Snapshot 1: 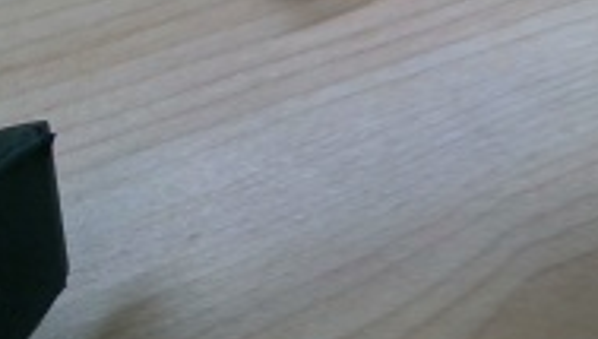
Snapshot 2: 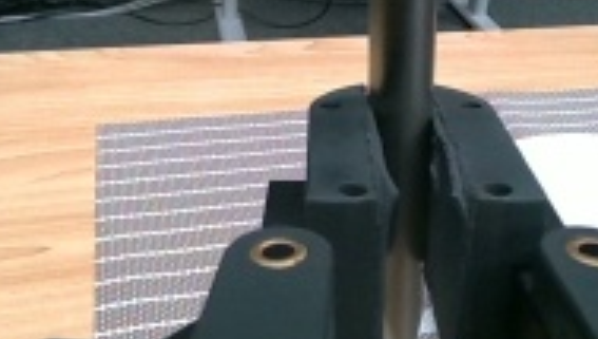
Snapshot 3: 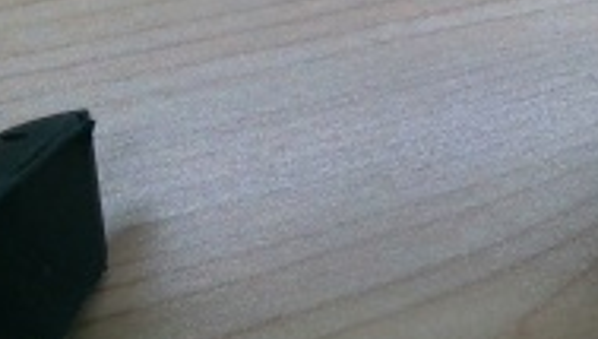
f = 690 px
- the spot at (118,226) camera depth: 0.104 m
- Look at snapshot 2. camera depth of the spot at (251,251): 0.072 m
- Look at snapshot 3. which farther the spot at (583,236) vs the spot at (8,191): the spot at (583,236)
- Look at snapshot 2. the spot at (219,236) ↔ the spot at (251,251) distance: 0.237 m
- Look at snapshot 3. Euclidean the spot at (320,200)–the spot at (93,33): 0.049 m
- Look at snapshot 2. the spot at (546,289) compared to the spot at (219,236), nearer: the spot at (546,289)
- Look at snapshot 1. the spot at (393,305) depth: 0.108 m
